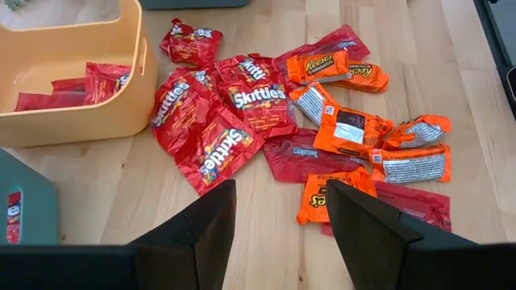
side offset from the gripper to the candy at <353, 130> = right: 8.0 centimeters
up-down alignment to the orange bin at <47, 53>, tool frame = up: 5.6 centimeters
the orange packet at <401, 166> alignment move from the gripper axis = right: 12.4 centimeters; down: 4.6 centimeters
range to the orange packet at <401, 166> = 24.8 centimeters
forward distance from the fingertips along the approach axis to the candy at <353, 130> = 14.9 centimeters
